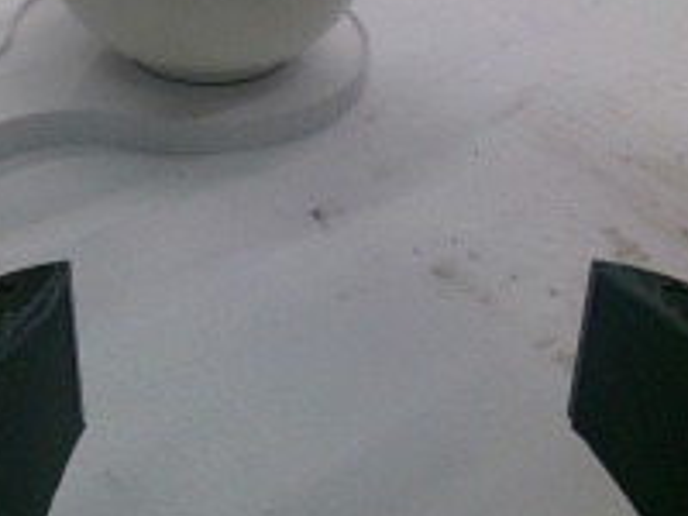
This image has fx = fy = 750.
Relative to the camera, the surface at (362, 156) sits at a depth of 0.316m.
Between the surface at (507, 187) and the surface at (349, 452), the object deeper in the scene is the surface at (507, 187).
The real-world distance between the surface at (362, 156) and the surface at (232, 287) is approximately 0.096m.
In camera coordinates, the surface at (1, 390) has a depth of 0.074m.
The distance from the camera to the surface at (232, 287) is 0.248m.
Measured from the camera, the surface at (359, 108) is 0.345m away.
